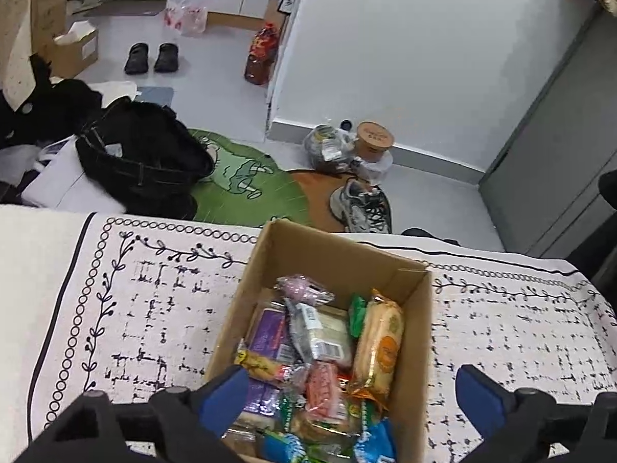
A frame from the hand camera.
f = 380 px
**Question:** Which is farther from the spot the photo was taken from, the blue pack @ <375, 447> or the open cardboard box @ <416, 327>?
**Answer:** It's the open cardboard box.

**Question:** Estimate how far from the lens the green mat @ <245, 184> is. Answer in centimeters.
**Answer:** Somewhere near 111.4 cm.

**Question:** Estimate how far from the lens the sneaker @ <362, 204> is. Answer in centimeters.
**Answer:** The camera is 106.9 cm from the sneaker @ <362, 204>.

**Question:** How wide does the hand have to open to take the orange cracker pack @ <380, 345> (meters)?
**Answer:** 0.038 m or so.

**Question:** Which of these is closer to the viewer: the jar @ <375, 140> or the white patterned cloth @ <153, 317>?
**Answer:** The white patterned cloth sits closer.

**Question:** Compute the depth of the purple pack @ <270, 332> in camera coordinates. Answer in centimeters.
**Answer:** I'd say 32.8 cm.

